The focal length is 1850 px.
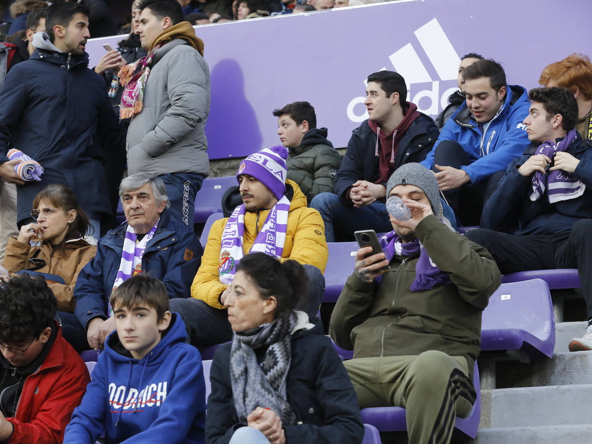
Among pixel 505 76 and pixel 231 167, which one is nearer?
pixel 505 76

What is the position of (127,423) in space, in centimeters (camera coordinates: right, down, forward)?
(-59, 71, 651)

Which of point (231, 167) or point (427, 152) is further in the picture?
point (231, 167)

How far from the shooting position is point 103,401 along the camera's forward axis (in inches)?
261

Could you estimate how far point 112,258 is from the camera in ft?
29.2

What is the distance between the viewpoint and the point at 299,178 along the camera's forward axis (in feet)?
36.2

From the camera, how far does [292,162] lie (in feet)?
36.7

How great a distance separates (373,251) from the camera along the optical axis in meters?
6.73

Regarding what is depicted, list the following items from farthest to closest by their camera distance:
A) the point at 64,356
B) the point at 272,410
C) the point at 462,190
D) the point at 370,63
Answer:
the point at 370,63
the point at 462,190
the point at 64,356
the point at 272,410

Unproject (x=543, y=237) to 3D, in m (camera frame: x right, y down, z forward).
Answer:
(1.19, 0.07, 8.97)

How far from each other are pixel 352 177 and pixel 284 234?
223 cm

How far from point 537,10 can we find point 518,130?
1.78 metres

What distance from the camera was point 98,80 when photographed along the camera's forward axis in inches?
446

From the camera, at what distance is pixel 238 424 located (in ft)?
18.8

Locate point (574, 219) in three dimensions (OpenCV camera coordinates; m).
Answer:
(1.35, -0.01, 9.00)

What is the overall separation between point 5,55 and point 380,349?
20.7ft

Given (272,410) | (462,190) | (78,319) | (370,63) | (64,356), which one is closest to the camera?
(272,410)

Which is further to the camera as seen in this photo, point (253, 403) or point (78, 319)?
point (78, 319)

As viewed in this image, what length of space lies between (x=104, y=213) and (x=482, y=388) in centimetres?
374

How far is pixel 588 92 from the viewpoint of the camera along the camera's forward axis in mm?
10154

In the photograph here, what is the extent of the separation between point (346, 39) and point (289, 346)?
708 cm

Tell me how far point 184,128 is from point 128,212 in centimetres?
164

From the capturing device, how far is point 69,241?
951 centimetres
